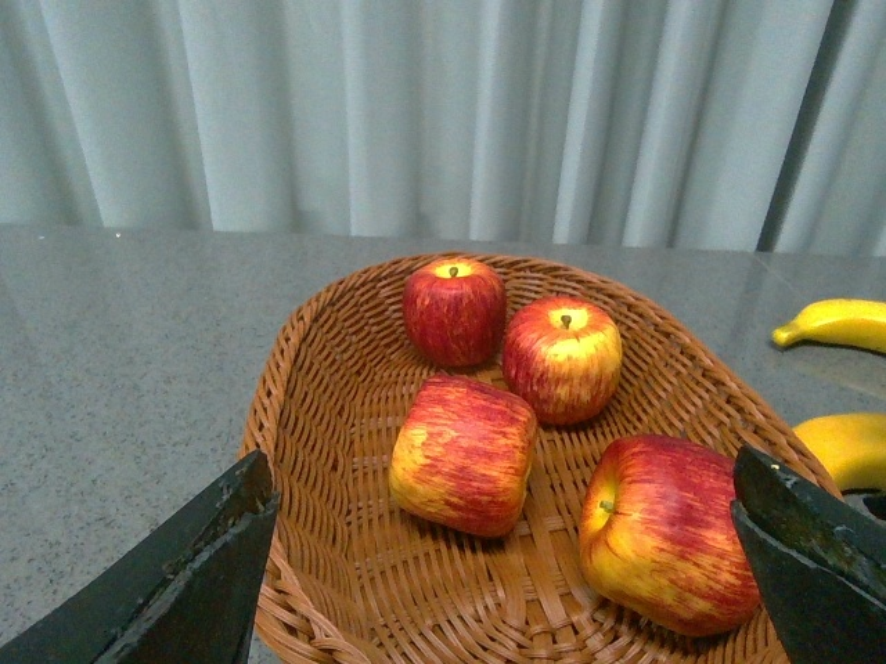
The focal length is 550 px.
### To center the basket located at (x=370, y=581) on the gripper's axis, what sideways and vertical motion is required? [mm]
40 mm left, 139 mm down

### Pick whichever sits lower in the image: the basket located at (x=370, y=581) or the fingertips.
the basket located at (x=370, y=581)

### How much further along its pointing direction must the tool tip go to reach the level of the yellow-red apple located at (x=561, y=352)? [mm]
177 mm

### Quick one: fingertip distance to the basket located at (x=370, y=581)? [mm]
163 mm

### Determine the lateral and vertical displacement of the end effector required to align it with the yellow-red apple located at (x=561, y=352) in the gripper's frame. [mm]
55 mm right, 85 mm down

